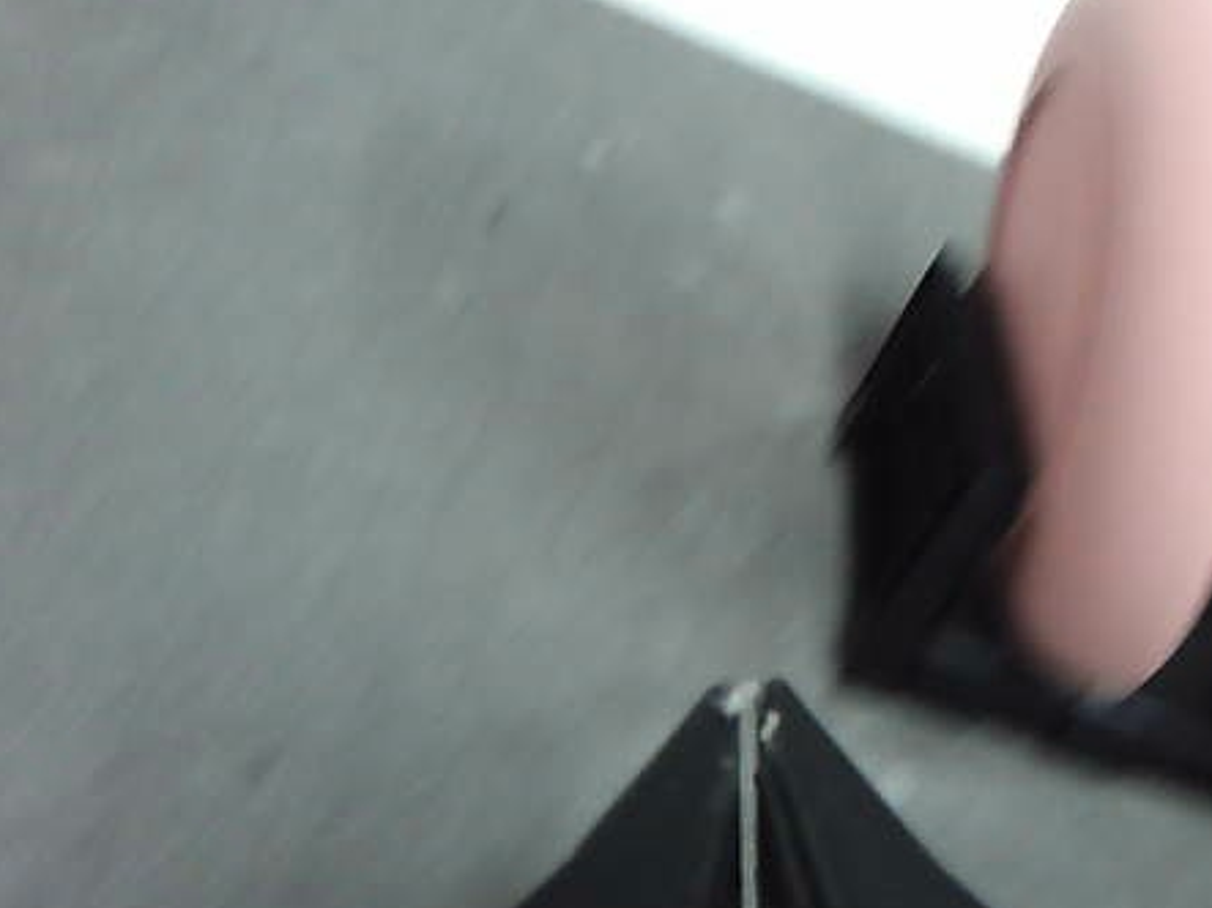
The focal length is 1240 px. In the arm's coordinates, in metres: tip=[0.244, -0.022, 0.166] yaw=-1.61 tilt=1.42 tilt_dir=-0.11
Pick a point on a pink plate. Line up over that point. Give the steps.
Pink plate: pixel (1139, 299)
Where the gripper would land: below the image
Error right in the image ≈ 0.084 m
Error up in the image ≈ 0.150 m
Image right, in the arm's axes = (cos(yaw), sin(yaw)) = (cos(-1.61), sin(-1.61)) = (-0.039, -0.999)
Image up, in the arm's axes = (-sin(yaw), cos(yaw)) = (0.999, -0.039)
Move = error right × image right + error up × image up = 0.084 × (-0.039, -0.999) + 0.150 × (0.999, -0.039) = (0.147, -0.090) m
Goal = tip + move = (0.244, -0.022) + (0.147, -0.090) = (0.391, -0.112) m
Length of the move = √(0.147² + (-0.090)²) = 0.172 m
Lined up before moving (within 0.02 m)? 0.172 ≥ 0.02, so no
